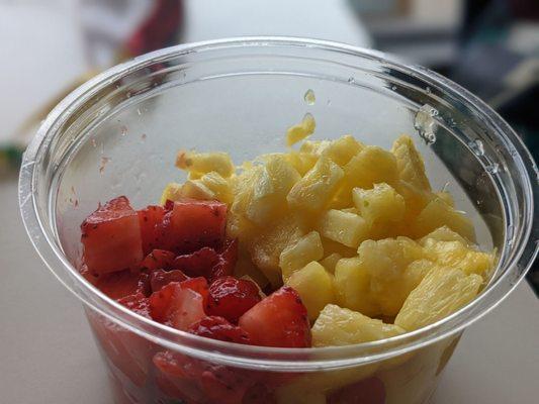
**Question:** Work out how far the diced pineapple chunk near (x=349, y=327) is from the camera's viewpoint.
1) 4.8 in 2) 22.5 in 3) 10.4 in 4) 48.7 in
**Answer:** 3

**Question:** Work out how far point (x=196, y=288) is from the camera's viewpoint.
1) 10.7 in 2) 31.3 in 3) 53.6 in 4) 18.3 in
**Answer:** 1

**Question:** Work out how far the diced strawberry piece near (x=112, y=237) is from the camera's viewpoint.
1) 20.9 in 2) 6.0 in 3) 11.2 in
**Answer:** 3

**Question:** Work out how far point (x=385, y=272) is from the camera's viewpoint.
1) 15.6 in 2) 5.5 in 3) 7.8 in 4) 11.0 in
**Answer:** 4

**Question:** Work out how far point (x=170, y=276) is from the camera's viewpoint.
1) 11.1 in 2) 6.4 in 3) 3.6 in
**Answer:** 1

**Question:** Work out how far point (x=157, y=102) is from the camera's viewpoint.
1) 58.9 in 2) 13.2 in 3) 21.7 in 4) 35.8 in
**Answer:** 2

